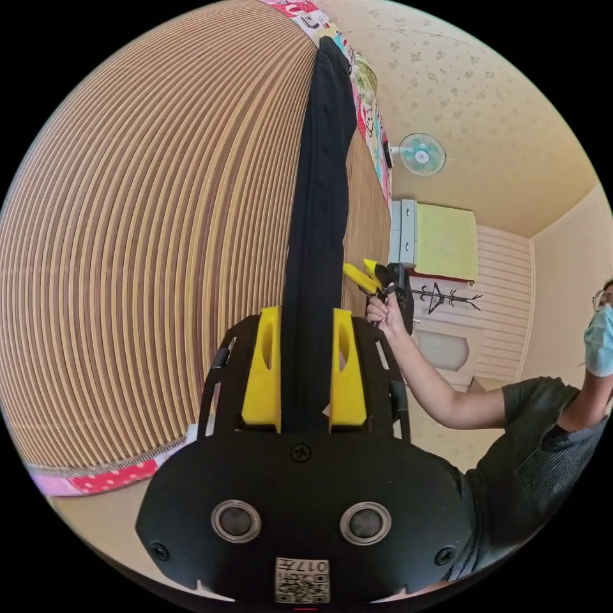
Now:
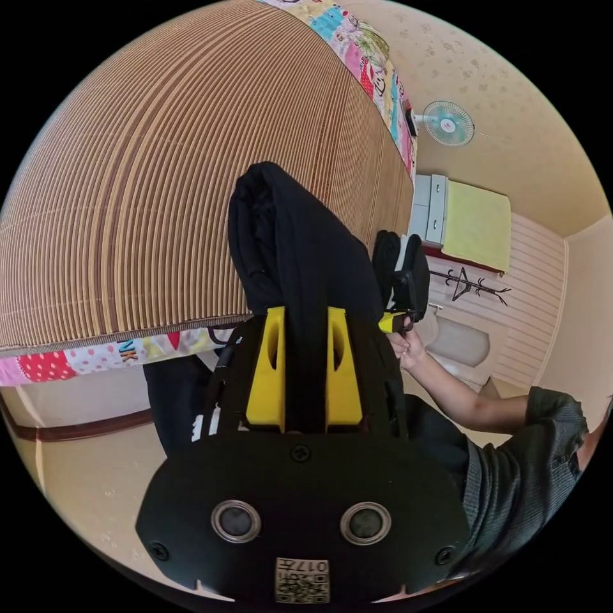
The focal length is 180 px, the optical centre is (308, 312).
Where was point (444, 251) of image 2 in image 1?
[416, 270]
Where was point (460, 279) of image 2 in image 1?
[433, 293]
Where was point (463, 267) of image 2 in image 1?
[436, 282]
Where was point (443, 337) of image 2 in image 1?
[424, 347]
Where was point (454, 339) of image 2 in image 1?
[435, 348]
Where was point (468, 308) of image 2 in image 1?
[444, 318]
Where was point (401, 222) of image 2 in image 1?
[384, 255]
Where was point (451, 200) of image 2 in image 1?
[420, 221]
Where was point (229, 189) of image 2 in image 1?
[282, 272]
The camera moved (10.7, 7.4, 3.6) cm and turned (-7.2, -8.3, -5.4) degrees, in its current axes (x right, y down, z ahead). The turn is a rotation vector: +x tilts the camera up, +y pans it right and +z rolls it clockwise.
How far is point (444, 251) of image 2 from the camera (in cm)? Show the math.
Same point in image 1: (416, 270)
Lens distortion: too large to triangulate
Depth ≈ 143.4 cm
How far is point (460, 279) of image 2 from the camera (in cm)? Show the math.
Same point in image 1: (433, 293)
Lens distortion: too large to triangulate
Depth ≈ 152.9 cm
